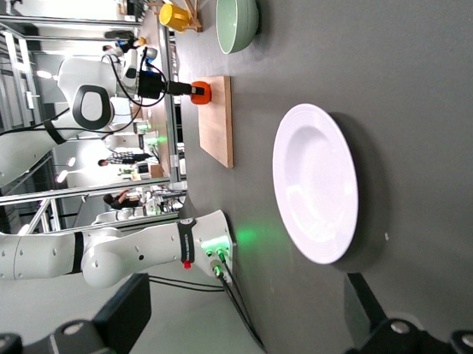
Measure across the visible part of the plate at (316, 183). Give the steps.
Real span: about 21.4 cm
Opposite edges: (303, 103), (327, 263)
Apparent span = sqrt((327 - 303)^2 + (263 - 103)^2) = 162 px
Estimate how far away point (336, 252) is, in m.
0.41
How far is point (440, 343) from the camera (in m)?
0.10
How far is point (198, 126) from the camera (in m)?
1.21
